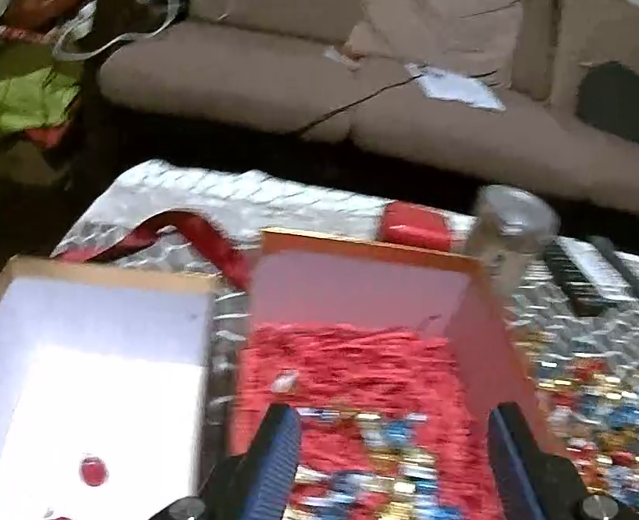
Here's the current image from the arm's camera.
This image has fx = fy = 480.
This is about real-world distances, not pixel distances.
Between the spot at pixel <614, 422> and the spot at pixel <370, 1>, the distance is 1.34 meters.
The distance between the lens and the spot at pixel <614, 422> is 0.38 meters.
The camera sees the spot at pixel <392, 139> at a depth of 1.03 meters.
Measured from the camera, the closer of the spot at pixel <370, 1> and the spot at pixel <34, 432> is the spot at pixel <34, 432>.
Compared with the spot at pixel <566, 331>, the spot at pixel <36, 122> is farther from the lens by 0.62 meters.
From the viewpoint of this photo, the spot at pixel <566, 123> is 1.29 meters away.
